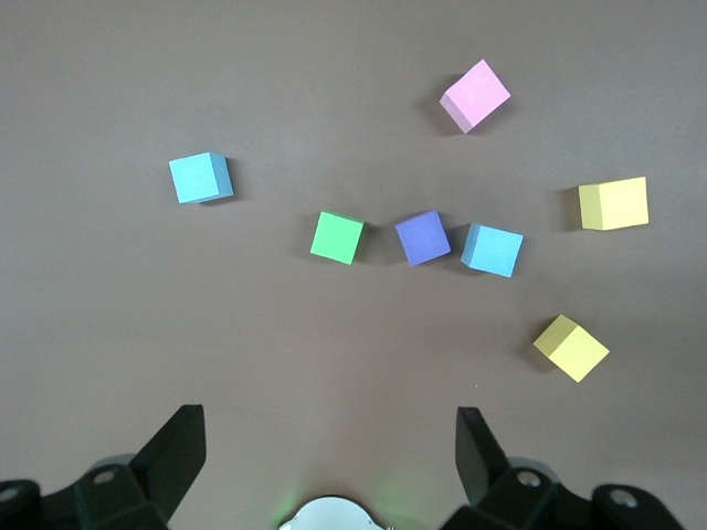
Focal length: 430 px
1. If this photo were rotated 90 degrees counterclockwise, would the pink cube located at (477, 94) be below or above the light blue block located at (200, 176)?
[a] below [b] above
b
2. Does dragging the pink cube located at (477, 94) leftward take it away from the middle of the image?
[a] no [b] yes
a
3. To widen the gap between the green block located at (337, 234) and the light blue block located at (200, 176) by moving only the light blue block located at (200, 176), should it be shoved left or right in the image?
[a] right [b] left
b
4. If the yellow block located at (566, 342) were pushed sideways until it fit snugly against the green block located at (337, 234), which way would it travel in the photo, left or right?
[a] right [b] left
b
